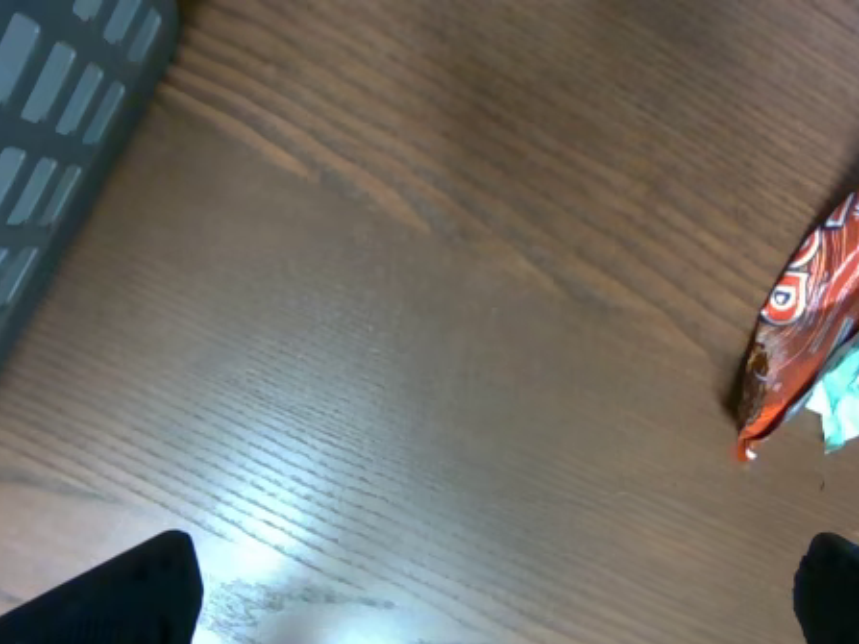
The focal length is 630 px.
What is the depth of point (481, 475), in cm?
32.5
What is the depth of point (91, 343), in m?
0.297
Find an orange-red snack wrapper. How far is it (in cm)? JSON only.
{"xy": [848, 275], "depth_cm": 31.1}
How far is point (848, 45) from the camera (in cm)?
32.8
